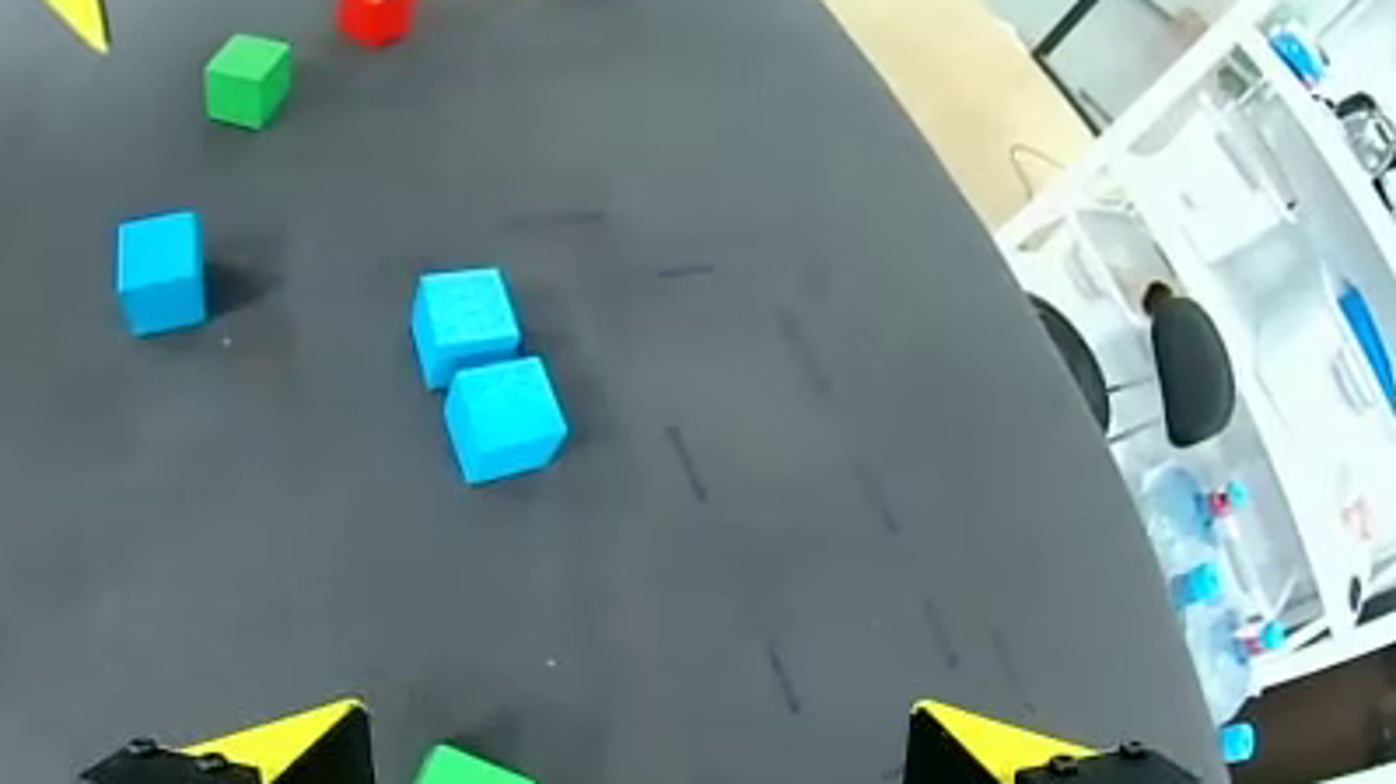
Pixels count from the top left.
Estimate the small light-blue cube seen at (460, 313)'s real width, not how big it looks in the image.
1.3 in.
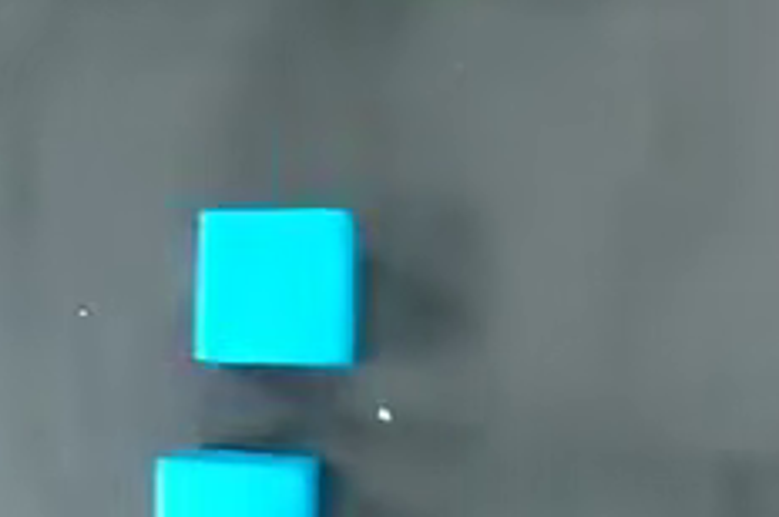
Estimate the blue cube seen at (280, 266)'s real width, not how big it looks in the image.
1.2 in.
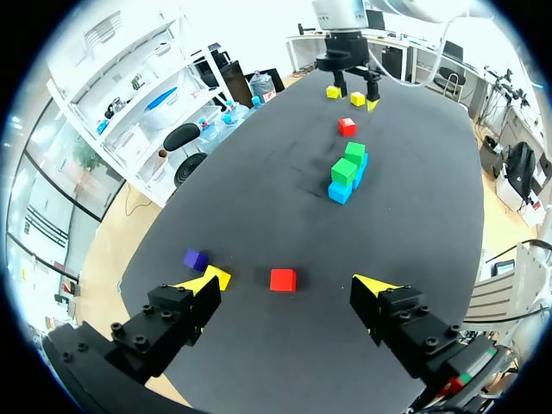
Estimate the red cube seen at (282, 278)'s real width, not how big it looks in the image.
1.3 in.
